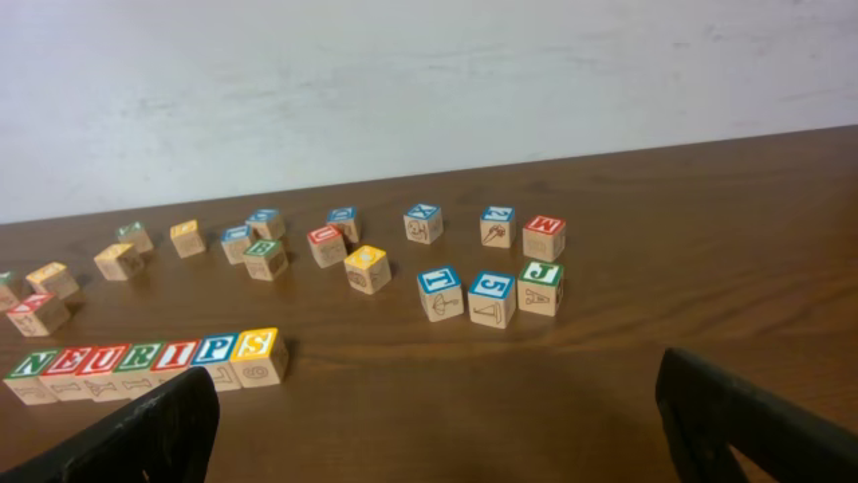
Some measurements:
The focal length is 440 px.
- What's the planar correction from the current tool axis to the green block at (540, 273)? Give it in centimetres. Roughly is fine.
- 9cm to the right and 10cm down
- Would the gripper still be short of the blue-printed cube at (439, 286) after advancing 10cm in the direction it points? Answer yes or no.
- yes
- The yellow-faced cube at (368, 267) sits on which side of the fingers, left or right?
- left
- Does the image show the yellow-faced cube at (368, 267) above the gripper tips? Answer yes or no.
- yes
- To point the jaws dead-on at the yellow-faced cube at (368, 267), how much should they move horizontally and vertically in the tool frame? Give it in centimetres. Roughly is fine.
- 5cm to the left and 11cm down
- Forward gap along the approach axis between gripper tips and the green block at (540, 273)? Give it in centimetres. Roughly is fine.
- 23cm
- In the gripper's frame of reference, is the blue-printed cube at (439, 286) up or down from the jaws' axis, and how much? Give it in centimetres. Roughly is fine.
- 11cm down
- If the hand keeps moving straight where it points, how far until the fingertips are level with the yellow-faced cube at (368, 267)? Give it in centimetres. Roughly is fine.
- 27cm
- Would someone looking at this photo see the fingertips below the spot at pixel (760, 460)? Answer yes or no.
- no
